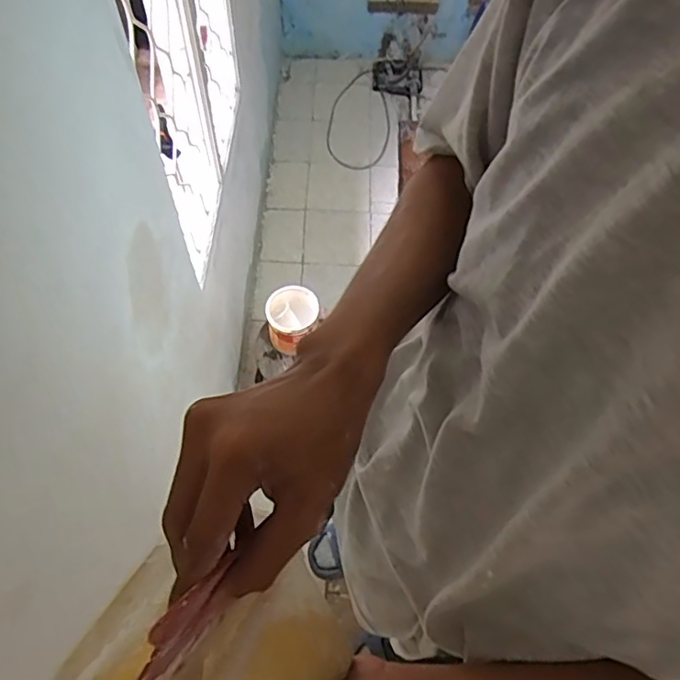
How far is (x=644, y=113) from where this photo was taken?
200mm

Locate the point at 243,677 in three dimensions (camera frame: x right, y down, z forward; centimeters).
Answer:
(-5.6, 19.2, 32.8)

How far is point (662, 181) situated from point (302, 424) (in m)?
0.18

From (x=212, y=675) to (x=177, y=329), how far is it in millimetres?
1121

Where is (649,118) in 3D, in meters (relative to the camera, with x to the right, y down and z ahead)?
(0.103, -0.075, 0.199)

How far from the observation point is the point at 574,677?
0.39m

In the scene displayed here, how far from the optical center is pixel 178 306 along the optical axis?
1379 millimetres

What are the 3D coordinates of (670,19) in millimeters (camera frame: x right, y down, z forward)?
(108, -105, 193)

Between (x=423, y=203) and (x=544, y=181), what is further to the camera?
(x=423, y=203)

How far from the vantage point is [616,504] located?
249mm

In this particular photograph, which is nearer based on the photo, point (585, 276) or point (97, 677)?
point (585, 276)

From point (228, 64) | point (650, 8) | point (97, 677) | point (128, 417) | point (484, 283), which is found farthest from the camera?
point (228, 64)

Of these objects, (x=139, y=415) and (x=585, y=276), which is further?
(x=139, y=415)

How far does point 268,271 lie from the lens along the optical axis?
96.95 inches

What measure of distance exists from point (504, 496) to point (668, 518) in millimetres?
107

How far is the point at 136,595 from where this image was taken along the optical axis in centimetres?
37.6

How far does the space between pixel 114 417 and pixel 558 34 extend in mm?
1061

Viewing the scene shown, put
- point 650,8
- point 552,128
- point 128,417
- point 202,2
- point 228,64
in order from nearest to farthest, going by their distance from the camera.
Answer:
point 650,8 → point 552,128 → point 128,417 → point 202,2 → point 228,64

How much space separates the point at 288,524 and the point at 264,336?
157.6 cm

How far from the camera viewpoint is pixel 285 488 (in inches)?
10.81

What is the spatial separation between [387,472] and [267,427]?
18.6 cm

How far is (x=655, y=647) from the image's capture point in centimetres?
31.2

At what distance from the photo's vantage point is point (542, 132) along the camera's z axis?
0.24m
